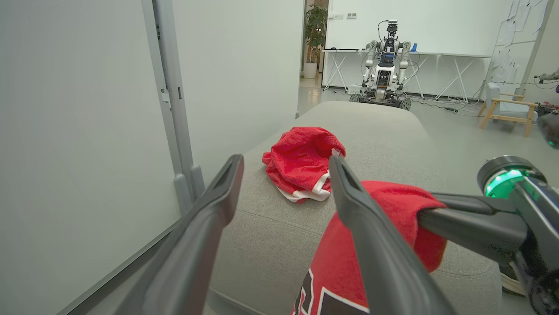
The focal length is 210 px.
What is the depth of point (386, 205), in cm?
13.0
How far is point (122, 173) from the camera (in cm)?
51.0
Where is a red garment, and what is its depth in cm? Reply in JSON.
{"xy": [295, 160], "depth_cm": 40.1}
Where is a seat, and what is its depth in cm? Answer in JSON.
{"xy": [515, 110], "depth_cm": 180.2}
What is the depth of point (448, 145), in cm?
165.9
